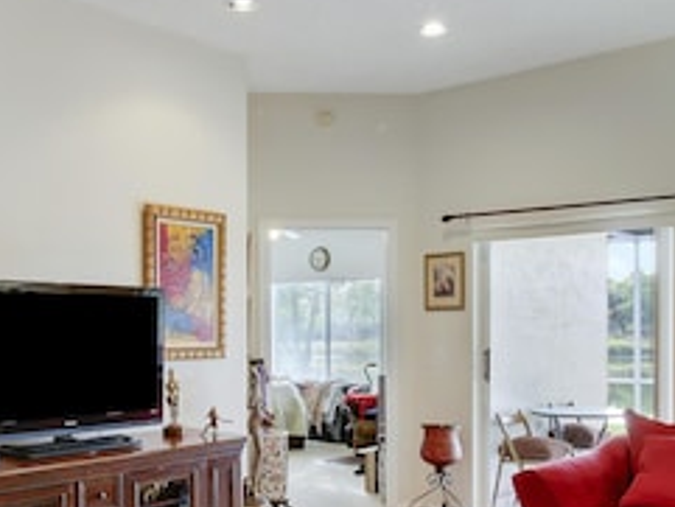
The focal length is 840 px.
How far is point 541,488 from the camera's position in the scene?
3.69 metres

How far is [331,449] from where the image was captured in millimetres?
8906

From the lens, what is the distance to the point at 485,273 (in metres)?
5.81

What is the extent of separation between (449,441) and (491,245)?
4.48 ft

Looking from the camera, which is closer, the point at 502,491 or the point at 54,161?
the point at 54,161

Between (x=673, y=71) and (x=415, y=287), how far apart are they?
2089 mm

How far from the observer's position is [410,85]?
233 inches

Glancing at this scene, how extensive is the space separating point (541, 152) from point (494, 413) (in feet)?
5.76

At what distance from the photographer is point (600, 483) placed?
3.88 meters

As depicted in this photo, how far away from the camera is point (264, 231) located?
5.99m

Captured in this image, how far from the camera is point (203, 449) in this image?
4.09 meters

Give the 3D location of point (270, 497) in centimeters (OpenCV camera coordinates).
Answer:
(-46, 163, 548)

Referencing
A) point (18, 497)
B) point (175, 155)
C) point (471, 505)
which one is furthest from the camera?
point (471, 505)

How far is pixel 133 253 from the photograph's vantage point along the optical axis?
14.8ft

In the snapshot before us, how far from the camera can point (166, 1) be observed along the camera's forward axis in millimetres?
4343

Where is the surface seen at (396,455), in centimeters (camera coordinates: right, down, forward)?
(41, 146, 597)

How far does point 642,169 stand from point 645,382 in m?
1.26

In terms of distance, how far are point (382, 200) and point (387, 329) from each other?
0.92 m

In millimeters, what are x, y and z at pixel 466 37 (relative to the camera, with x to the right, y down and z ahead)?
(718, -1208, 5002)

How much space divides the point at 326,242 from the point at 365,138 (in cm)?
397

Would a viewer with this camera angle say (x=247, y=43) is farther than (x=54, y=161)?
Yes

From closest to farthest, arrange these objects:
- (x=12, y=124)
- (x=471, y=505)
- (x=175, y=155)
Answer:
(x=12, y=124) → (x=175, y=155) → (x=471, y=505)
